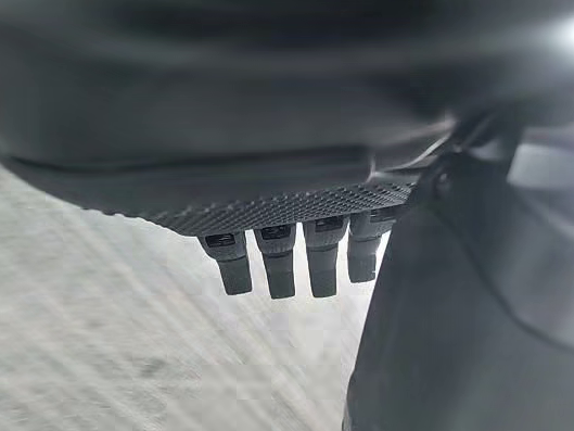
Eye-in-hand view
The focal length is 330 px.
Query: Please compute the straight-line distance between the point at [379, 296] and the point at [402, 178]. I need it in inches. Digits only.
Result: 1.1
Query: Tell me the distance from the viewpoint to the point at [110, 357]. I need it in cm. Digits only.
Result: 64.5
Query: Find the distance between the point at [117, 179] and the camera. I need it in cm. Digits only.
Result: 6.4
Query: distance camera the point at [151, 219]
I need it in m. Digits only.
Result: 0.080
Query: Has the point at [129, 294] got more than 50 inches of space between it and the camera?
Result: Nope
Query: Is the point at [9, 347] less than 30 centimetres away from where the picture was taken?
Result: Nope
